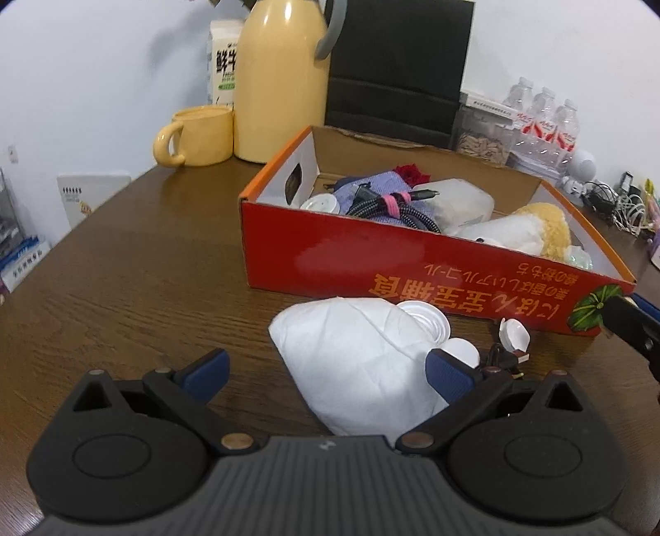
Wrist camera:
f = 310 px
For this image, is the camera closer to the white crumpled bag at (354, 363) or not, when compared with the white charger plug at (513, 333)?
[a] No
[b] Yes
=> b
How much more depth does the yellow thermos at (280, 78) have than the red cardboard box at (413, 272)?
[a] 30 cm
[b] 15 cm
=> b
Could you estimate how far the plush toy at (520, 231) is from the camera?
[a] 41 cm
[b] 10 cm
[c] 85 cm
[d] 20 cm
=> d
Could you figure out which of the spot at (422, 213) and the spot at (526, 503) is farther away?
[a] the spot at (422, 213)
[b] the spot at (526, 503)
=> a
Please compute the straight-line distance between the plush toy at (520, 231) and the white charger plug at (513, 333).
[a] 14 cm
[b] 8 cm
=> b
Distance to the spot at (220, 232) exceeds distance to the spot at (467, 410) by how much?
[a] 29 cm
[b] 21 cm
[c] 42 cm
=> b
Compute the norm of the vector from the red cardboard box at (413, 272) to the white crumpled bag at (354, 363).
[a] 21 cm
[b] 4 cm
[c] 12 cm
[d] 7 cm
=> d
